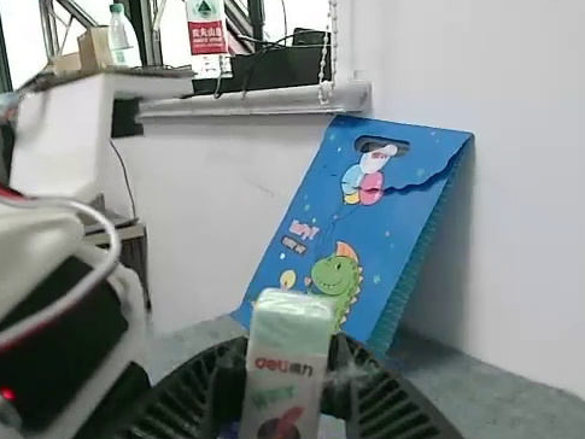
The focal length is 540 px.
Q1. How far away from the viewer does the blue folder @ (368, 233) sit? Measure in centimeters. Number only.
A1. 52.0

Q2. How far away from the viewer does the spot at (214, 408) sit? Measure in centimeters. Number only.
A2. 10.7

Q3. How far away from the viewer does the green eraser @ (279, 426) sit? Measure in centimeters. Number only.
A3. 11.5

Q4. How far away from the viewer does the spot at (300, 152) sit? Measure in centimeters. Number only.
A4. 69.1

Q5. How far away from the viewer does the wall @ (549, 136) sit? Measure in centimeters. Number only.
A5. 43.6

